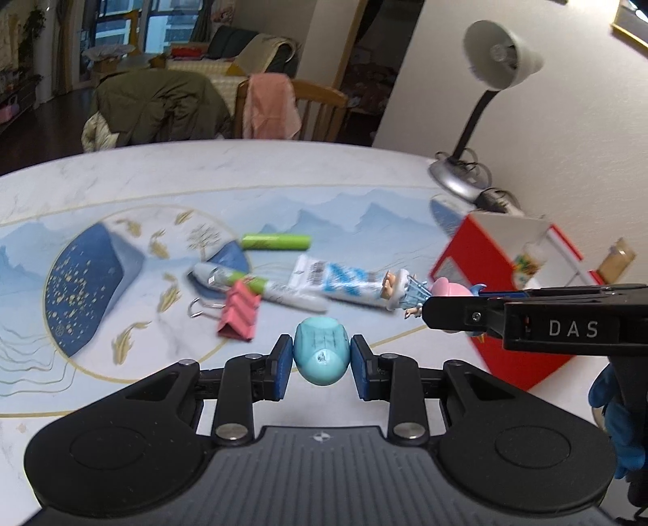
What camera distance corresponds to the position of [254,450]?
0.054 meters

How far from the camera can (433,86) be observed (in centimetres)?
92.2

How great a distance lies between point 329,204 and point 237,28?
3.922 m

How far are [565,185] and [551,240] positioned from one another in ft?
1.085

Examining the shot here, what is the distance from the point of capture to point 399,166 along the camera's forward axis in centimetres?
66.5

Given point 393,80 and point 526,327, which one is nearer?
point 526,327

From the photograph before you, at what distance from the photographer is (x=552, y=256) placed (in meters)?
0.448

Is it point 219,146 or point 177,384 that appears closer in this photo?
point 177,384

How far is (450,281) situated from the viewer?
36.5 cm

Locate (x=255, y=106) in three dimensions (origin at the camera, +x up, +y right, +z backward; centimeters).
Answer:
(59.8, -24.1, -98.0)

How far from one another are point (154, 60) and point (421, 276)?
3845mm

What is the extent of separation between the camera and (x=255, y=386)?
0.101 m

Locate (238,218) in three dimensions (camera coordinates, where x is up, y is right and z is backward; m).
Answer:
(0.068, -0.110, -0.391)

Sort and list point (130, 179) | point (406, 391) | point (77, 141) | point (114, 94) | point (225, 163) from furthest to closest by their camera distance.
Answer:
point (77, 141) > point (114, 94) > point (225, 163) > point (130, 179) > point (406, 391)

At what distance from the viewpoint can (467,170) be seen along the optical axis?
705 millimetres

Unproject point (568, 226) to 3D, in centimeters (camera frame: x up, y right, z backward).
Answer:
(11.8, 67.5, -61.9)

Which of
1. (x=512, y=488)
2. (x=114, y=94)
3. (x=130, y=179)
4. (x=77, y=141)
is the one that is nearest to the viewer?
(x=512, y=488)

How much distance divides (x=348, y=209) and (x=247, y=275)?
0.742 ft

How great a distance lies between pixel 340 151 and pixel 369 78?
3.631 meters

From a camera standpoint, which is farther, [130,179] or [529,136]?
[529,136]

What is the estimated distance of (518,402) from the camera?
62 mm

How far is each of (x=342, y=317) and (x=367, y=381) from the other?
0.712 ft

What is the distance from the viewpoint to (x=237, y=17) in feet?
9.443
